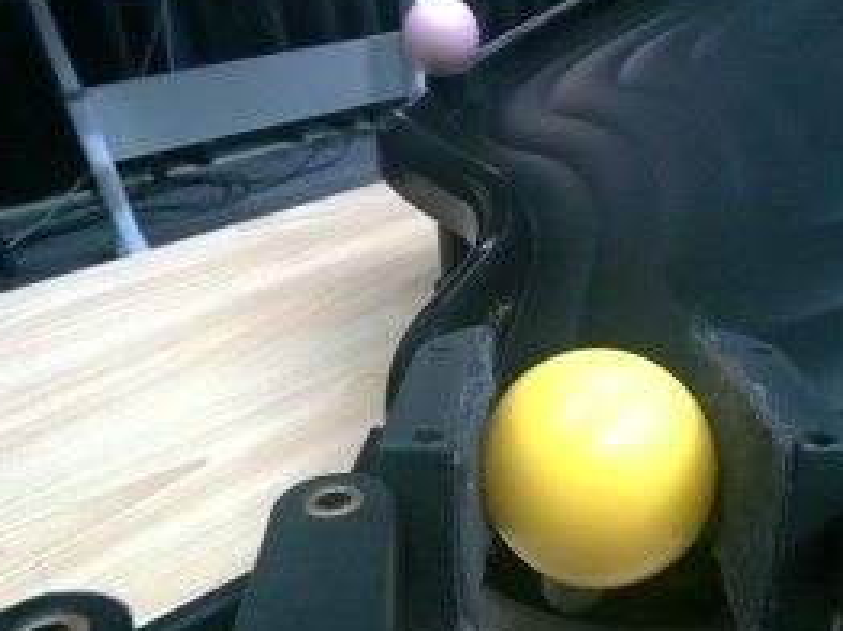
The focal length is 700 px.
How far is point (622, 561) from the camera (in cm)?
8.5
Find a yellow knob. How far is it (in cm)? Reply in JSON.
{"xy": [596, 468], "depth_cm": 8.4}
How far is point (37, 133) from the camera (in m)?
1.682
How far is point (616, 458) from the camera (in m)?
0.085
